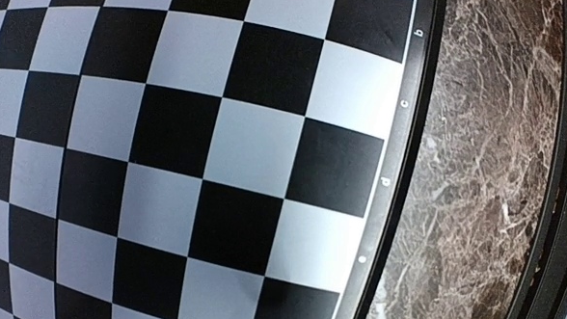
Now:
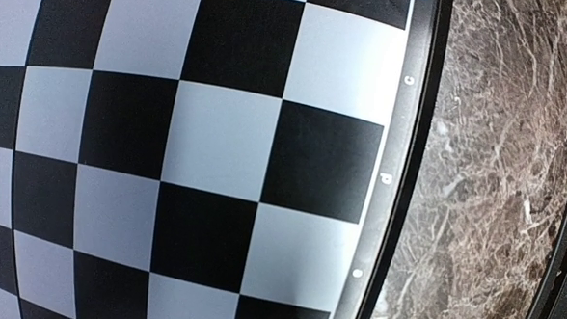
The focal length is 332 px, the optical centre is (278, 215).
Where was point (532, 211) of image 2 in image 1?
[510, 213]
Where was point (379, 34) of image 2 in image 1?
[381, 66]
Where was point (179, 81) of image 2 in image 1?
[222, 98]
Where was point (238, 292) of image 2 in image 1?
[263, 274]
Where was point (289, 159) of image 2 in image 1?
[309, 164]
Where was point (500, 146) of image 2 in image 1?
[481, 158]
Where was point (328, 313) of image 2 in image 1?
[337, 294]
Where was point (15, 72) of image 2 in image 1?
[69, 79]
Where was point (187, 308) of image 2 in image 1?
[218, 289]
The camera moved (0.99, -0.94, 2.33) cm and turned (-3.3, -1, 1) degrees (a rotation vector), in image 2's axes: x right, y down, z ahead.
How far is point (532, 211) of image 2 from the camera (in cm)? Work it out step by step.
Same point in image 1: (510, 213)
Lens distortion: too large to triangulate
Estimated depth ≈ 11.6 cm
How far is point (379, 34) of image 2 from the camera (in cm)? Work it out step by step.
Same point in image 1: (381, 66)
Lens distortion: too large to triangulate
Estimated depth ≈ 8.6 cm
